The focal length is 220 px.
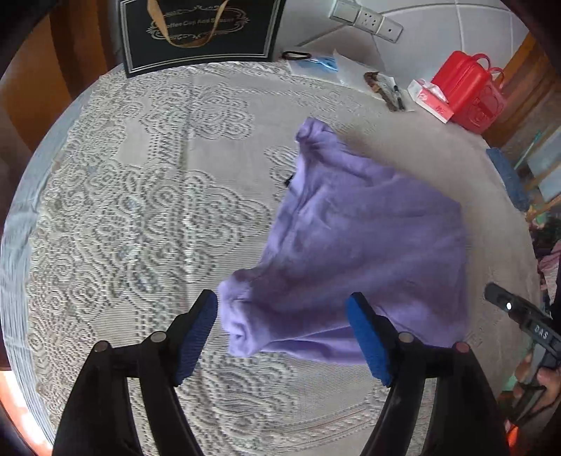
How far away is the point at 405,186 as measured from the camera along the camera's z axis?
0.215 m

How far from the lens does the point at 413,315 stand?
164 mm

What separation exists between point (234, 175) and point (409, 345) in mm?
194

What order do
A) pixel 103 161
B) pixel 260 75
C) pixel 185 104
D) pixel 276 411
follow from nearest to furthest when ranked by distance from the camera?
pixel 276 411 < pixel 103 161 < pixel 185 104 < pixel 260 75

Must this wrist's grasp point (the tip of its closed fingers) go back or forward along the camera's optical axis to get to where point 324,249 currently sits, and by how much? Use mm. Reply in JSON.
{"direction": "forward", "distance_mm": 46}

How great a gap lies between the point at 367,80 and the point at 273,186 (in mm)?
375

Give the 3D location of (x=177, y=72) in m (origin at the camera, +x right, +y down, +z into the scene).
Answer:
(-0.176, -0.282, 0.258)

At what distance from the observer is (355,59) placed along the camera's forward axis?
51.4cm

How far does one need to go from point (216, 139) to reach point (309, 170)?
11.1cm

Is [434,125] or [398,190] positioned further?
[434,125]

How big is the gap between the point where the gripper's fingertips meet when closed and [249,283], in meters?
0.027

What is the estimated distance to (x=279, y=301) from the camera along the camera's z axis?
15.1cm

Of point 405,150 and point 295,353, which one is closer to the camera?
point 295,353

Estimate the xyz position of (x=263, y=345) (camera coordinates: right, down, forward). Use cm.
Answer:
(-1.1, 7.4, 13.4)

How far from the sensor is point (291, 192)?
189mm

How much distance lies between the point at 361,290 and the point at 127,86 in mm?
455

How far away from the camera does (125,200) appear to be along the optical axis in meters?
0.168

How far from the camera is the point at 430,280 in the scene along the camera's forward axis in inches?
7.25

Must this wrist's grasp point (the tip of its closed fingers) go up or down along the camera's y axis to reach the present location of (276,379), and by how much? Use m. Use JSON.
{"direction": "down", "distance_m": 0.077}

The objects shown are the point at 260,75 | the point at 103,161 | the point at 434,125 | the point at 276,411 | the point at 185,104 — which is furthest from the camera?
the point at 434,125

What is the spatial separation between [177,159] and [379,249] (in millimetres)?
218

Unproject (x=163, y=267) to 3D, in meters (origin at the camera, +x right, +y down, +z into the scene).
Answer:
(-0.095, 0.024, 0.157)

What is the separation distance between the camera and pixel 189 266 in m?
0.162

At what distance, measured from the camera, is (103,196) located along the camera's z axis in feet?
0.537

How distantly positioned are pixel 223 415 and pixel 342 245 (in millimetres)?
175

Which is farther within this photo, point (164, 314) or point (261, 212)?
point (261, 212)

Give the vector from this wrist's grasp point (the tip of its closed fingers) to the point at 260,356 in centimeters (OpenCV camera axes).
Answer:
(-1.5, 5.7, 1.7)
